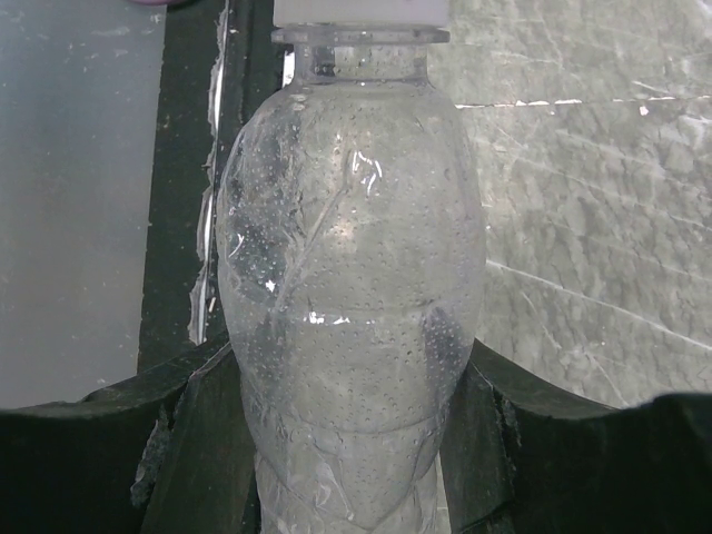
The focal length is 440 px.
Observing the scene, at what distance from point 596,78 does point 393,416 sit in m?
0.328

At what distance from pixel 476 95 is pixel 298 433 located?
1.004 ft

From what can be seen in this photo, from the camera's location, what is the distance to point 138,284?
345mm

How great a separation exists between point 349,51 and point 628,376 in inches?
11.66

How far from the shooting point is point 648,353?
0.285 metres

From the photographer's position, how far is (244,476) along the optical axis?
115mm

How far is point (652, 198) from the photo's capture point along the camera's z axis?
0.297 meters

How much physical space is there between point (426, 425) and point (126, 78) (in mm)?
407

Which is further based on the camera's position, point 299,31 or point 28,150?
point 28,150

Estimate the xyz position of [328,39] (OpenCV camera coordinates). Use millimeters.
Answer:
(-6, -38, 73)

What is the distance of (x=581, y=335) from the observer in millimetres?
293

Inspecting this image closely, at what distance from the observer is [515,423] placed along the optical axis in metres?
0.060

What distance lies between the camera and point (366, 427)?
3.07 inches

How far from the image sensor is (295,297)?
7.2cm

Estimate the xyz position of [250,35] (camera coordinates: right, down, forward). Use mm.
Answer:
(-94, -191, 360)

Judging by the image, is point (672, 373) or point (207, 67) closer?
point (672, 373)

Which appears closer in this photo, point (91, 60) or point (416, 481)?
point (416, 481)
